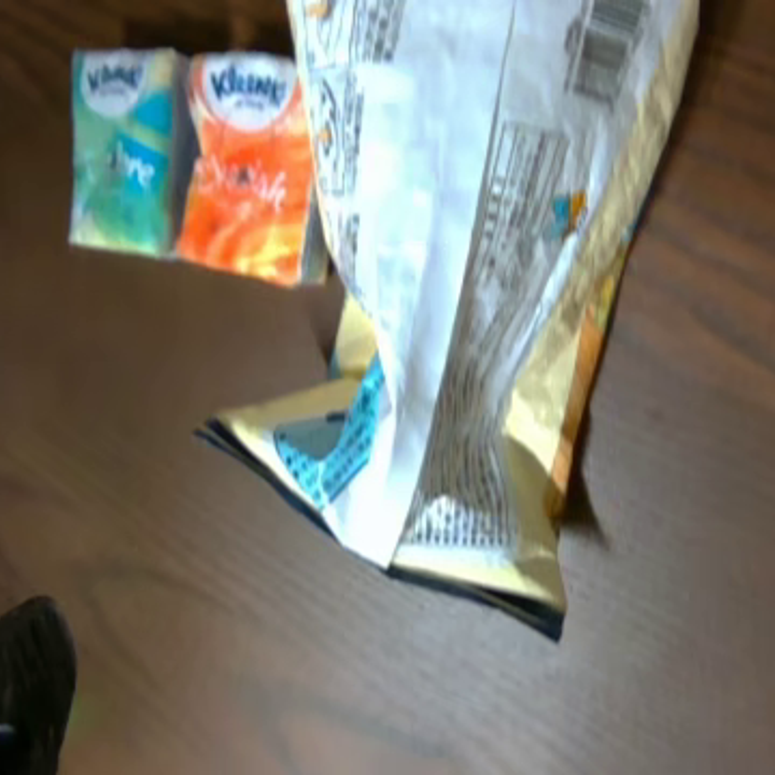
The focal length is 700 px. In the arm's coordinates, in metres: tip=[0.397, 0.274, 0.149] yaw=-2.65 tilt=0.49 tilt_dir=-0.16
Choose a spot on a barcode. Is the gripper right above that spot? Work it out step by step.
Barcode: at (597, 65)
Spot straight below the gripper: (589, 431)
Error right in the image ≈ 0.007 m
Error up in the image ≈ 0.103 m
Image right, in the arm's axes = (cos(yaw), sin(yaw)) = (cos(-2.65), sin(-2.65)) = (-0.882, -0.472)
Image up, in the arm's axes = (-sin(yaw), cos(yaw)) = (0.472, -0.882)
Move = error right × image right + error up × image up = 0.007 × (-0.882, -0.472) + 0.103 × (0.472, -0.882) = (0.042, -0.094) m
Goal = tip + move = (0.397, 0.274) + (0.042, -0.094) = (0.439, 0.180) m
Distance to move = √(0.042² + (-0.094)²) = 0.103 m
Lined up (within 0.02 m)? 0.103 ≥ 0.02, so no
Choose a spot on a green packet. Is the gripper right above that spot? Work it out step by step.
Green packet: at (128, 82)
Spot straight below the gripper: (589, 431)
Error right in the image ≈ -0.160 m
Error up in the image ≈ 0.121 m
Image right, in the arm's axes = (cos(yaw), sin(yaw)) = (cos(-2.65), sin(-2.65)) = (-0.882, -0.472)
Image up, in the arm's axes = (-sin(yaw), cos(yaw)) = (0.472, -0.882)
Move = error right × image right + error up × image up = -0.160 × (-0.882, -0.472) + 0.121 × (0.472, -0.882) = (0.198, -0.031) m
Goal = tip + move = (0.397, 0.274) + (0.198, -0.031) = (0.595, 0.243) m
Distance to move = √(0.198² + (-0.031)²) = 0.200 m
Lined up (within 0.02 m)? 0.200 ≥ 0.02, so no
